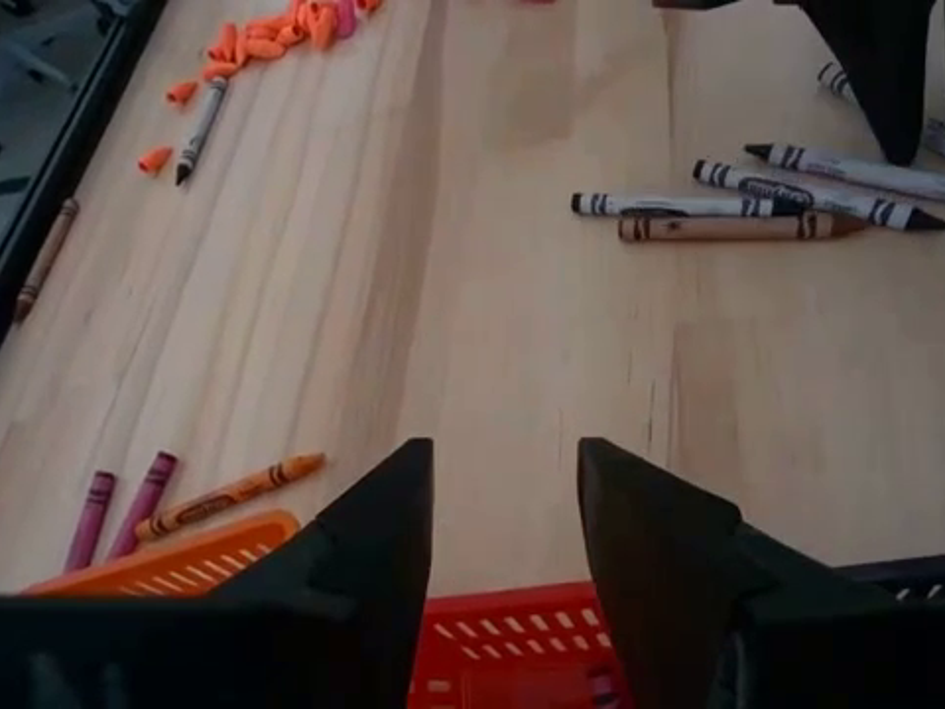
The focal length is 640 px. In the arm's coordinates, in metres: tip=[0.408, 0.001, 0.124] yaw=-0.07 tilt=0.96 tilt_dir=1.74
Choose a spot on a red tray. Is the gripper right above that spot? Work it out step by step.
Red tray: at (512, 641)
Where the gripper would land: (614, 613)
Gap right in the picture ≈ -0.027 m
Gap up in the picture ≈ -0.011 m
Picture right, in the arm's axes = (cos(yaw), sin(yaw)) = (cos(-0.07), sin(-0.07)) = (0.998, -0.070)
Picture up, in the arm's axes = (-sin(yaw), cos(yaw)) = (0.070, 0.998)
Move = gap right × picture right + gap up × picture up = -0.027 × (0.998, -0.070) + (-0.011) × (0.070, 0.998) = (-0.028, -0.009) m
Goal = tip + move = (0.408, 0.001) + (-0.028, -0.009) = (0.380, -0.008) m
Distance to move = √((-0.028)² + (-0.009)²) = 0.029 m
Lined up (within 0.02 m)? 0.029 ≥ 0.02, so no
